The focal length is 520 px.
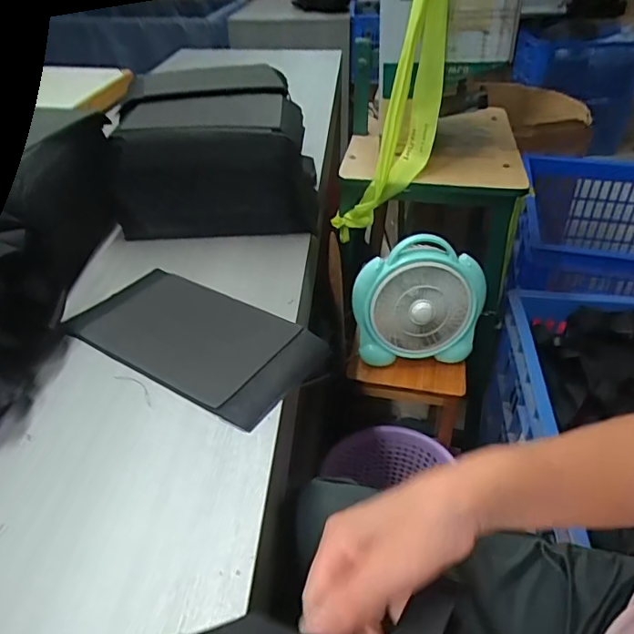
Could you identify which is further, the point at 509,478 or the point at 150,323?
the point at 150,323

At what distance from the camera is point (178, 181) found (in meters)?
0.725

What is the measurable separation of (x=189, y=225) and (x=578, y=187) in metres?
1.390

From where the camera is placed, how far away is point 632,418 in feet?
1.212

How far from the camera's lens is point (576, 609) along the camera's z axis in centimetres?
41.9

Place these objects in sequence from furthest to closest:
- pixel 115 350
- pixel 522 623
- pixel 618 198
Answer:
1. pixel 618 198
2. pixel 115 350
3. pixel 522 623

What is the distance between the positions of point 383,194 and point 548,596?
658 millimetres

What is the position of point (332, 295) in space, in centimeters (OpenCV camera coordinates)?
(2.6, -3.7, 89.3)

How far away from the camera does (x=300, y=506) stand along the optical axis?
52.8 centimetres

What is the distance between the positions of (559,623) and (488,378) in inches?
34.56

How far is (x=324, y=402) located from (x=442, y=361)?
9.50 inches

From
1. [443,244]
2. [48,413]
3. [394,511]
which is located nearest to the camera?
[394,511]

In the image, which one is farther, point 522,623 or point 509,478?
point 522,623

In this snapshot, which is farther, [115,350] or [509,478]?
[115,350]

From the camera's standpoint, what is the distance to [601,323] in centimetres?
104.2

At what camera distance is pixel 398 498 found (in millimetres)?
315

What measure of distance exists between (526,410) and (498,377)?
25.7cm

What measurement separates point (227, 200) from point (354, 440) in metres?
0.543

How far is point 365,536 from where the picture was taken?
0.311m

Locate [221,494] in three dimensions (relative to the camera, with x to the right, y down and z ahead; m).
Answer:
(-0.083, 0.154, 0.446)

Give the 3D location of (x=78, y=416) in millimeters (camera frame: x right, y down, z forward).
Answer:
(-239, 100, 517)

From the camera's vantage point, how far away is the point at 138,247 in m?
0.756

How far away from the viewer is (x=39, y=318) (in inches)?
21.61
